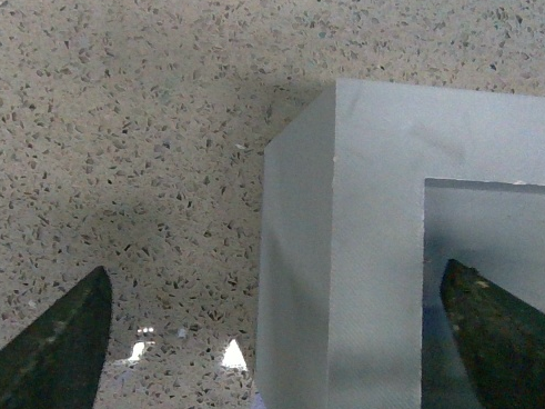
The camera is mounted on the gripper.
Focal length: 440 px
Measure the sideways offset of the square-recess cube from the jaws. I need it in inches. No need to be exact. Right 1 inch.
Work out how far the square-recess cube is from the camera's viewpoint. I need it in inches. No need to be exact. 4 inches.
